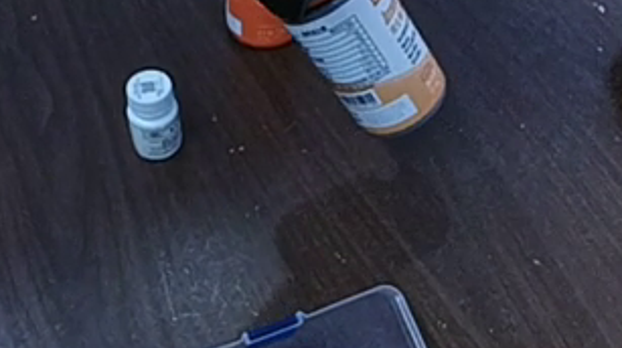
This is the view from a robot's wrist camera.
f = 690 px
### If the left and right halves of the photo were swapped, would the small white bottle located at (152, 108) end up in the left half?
No.

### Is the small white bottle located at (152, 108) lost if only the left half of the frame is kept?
No.

